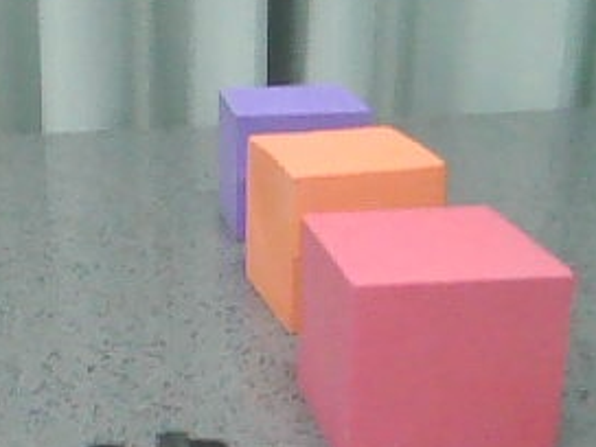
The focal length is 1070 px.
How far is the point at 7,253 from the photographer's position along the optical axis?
18.54 inches

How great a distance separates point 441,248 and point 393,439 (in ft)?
0.18

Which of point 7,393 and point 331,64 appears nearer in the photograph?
point 7,393

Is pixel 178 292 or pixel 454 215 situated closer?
pixel 454 215

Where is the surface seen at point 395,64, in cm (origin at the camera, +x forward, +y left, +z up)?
(75.8, -6.5, 10.8)

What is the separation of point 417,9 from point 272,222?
388 mm

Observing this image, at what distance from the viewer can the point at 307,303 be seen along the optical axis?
335 mm

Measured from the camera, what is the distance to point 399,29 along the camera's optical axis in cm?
75.0

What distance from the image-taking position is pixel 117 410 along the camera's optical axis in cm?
33.5

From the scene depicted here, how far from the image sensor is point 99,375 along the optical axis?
35.8 centimetres

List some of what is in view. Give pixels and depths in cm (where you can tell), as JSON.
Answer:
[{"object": "orange cube", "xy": [336, 198]}, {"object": "pinkish-red cube", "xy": [434, 338], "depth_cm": 29.3}]

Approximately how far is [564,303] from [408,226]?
0.05 metres

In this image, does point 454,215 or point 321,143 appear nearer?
point 454,215

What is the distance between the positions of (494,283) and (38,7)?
474 mm

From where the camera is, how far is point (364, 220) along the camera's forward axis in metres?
0.33

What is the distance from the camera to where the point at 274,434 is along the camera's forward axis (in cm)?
32.6

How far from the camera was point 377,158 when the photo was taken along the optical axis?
400 millimetres

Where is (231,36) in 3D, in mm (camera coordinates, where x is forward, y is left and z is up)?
(701, 44, 121)
